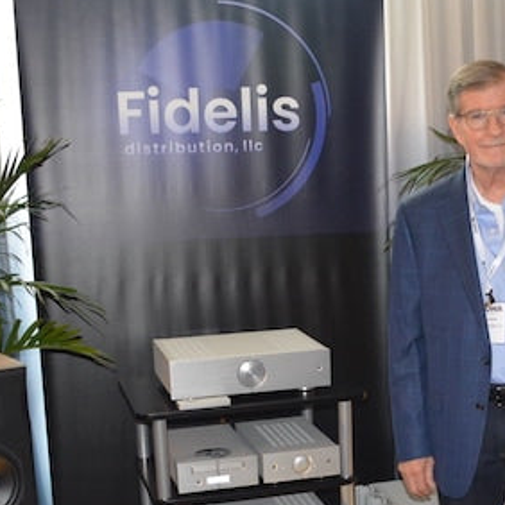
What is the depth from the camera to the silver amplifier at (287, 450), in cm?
305.9
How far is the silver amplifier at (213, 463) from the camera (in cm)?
299.2
